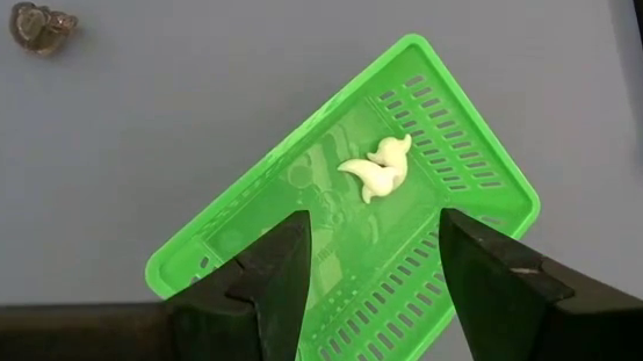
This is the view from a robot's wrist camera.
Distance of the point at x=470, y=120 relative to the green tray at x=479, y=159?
2.5 centimetres
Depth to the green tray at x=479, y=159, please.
18.8 centimetres
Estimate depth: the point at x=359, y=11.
21.3 centimetres
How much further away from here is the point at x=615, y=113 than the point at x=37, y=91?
9.4 centimetres
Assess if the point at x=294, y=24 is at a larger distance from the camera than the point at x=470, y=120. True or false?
true
